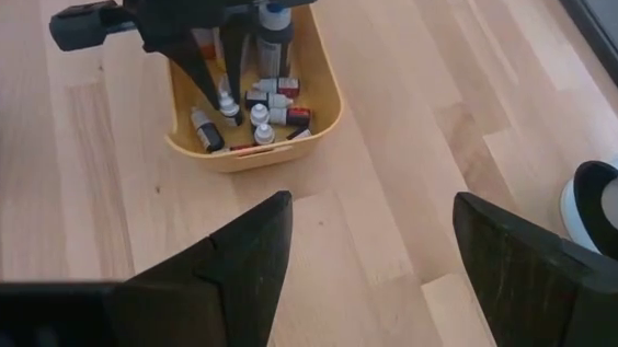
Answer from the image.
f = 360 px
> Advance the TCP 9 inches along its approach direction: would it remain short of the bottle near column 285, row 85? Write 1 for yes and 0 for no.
1
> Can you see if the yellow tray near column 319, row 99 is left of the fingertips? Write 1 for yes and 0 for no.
1
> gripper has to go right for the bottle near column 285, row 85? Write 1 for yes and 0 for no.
0
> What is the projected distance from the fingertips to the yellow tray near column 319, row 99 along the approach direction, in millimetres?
Around 255 millimetres
